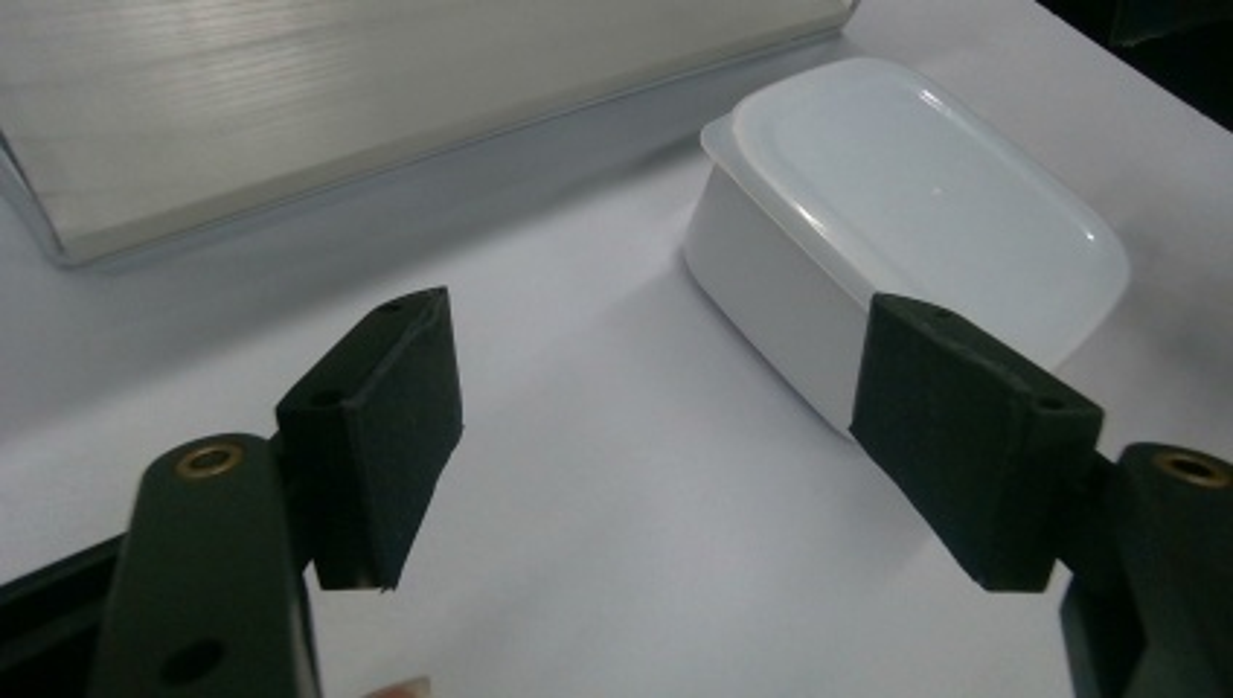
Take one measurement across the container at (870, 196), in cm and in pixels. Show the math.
Actual size ≈ 11.6 cm
Opposite edges: (769, 358), (993, 134)
Apparent size = √((993 - 769)² + (358 - 134)²) = 317 px
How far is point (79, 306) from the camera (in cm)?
18.0
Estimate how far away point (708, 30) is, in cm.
32.1
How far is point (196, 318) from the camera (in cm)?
18.7
